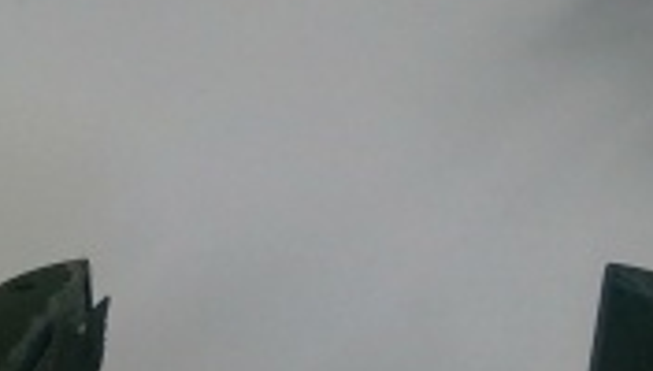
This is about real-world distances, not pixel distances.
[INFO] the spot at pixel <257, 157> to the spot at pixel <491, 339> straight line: 9.5 centimetres.
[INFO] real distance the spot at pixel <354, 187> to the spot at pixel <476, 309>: 5.7 centimetres.
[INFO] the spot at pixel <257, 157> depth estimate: 26.6 centimetres.
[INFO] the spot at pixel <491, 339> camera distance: 23.2 centimetres.
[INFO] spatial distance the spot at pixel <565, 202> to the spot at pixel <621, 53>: 9.3 centimetres.
